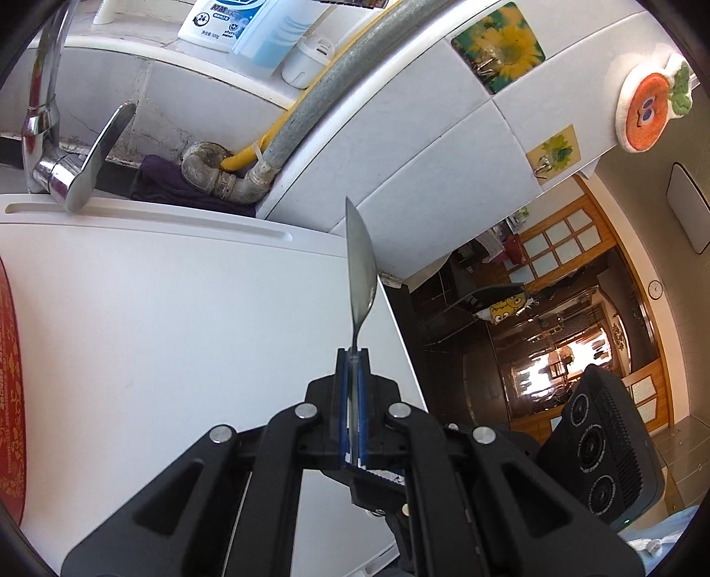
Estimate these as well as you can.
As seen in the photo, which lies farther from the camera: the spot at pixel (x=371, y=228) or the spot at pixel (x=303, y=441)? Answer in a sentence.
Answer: My answer is the spot at pixel (x=371, y=228).
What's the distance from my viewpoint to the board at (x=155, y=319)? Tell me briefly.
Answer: 16.3 centimeters from the camera.
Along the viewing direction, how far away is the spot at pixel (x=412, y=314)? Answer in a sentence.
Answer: Its depth is about 50.6 centimeters.
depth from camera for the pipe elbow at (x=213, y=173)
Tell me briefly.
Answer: 26.4 centimeters from the camera.
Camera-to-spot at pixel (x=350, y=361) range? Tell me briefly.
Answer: 10.9 centimeters, roughly.
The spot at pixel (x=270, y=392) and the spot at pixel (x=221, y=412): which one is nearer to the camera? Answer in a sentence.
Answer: The spot at pixel (x=221, y=412) is closest.
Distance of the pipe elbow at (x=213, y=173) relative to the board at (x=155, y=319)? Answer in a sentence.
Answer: That's roughly 18.8 centimeters.
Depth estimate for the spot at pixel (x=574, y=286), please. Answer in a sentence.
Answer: The depth is 290.5 centimeters.
